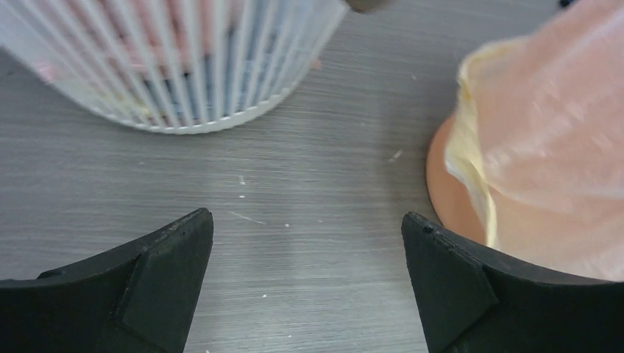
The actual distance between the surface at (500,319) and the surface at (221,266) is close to 0.277 metres.
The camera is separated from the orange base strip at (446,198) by 0.352 metres.
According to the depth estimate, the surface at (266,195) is 0.339 metres from the camera.
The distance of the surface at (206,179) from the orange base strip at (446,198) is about 0.261 metres.
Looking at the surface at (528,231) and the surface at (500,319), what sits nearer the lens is the surface at (500,319).
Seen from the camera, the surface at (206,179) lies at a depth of 0.329 metres.
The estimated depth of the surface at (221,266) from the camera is 0.310 metres.
